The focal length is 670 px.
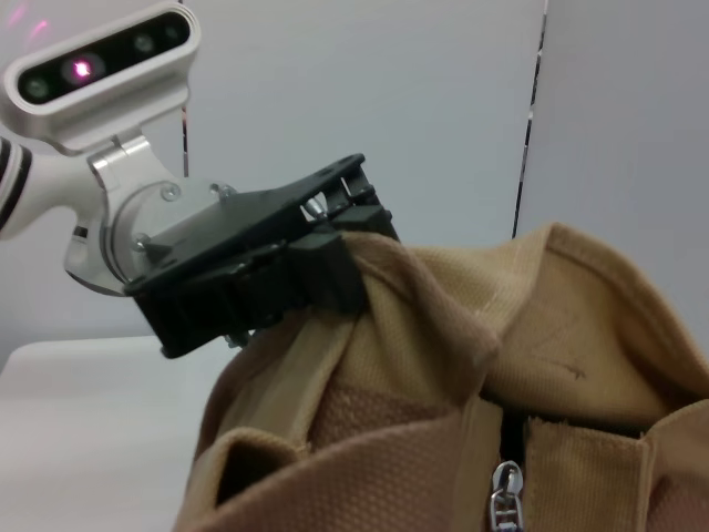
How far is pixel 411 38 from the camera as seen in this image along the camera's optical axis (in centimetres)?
76.3

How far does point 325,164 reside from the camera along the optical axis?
790mm

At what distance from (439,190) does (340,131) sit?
0.15 metres

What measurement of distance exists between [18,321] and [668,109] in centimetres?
71.3

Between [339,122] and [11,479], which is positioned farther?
[339,122]

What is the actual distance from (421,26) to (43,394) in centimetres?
55.7

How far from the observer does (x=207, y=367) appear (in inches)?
28.59

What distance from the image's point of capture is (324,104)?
0.76 m

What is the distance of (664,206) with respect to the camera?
2.157 feet

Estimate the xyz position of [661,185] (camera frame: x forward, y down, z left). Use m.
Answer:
(0.658, -0.080, -0.292)

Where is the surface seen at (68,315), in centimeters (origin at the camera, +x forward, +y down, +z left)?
(76.4, 5.4, 33.1)

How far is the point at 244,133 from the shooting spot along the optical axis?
75.3 cm

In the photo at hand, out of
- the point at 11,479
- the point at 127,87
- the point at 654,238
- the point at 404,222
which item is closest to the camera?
the point at 127,87

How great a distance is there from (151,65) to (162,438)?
15.50 inches

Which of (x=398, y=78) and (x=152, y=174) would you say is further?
(x=398, y=78)

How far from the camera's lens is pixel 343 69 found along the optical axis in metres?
0.76

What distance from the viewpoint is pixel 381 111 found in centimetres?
78.3

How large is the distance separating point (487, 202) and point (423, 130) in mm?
131

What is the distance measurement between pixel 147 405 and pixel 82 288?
0.19 meters

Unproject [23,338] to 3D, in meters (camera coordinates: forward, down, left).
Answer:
(0.760, 0.080, 0.379)

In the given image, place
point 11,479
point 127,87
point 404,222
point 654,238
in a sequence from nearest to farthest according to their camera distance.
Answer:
point 127,87
point 11,479
point 654,238
point 404,222

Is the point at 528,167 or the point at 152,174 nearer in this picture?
the point at 152,174

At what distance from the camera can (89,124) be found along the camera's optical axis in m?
0.31
